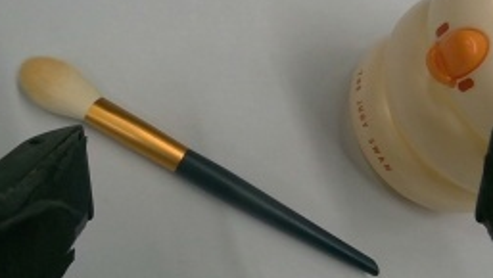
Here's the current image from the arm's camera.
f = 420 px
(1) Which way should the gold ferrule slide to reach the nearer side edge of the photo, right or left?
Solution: left
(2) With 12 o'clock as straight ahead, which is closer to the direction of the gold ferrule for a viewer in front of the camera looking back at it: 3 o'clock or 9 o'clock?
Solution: 3 o'clock
